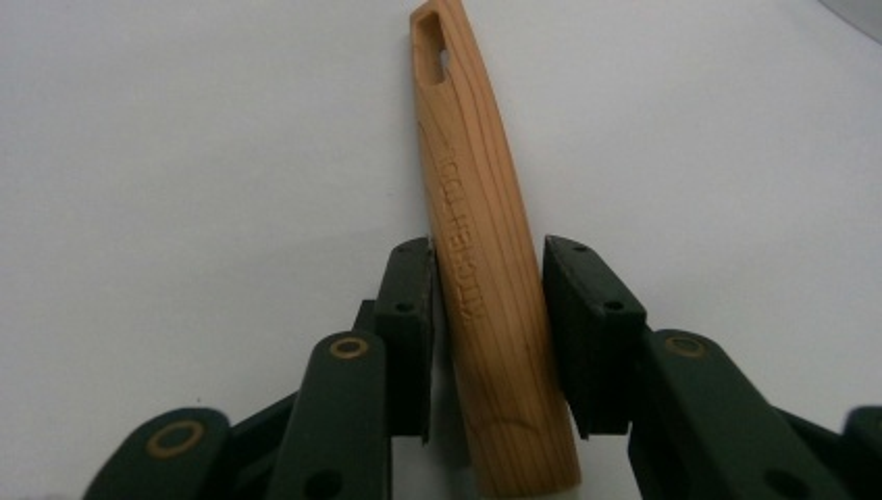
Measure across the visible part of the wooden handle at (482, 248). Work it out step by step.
Actual size ≈ 1.9 cm
Edge pixels: (440, 257), (532, 238)
Size in the image = sqrt((532 - 440)^2 + (257 - 238)^2) = 94 px
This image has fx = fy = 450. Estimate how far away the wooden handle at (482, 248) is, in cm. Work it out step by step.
Distance = focal length * actual size / size in the image = 450 * 1.9 / 94 = 9.1 cm
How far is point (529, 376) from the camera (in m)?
0.082
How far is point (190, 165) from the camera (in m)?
0.118
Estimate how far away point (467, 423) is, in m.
0.085
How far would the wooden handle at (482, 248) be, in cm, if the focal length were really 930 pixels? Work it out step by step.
Distance = focal length * actual size / size in the image = 930 * 1.9 / 94 = 18.8 cm
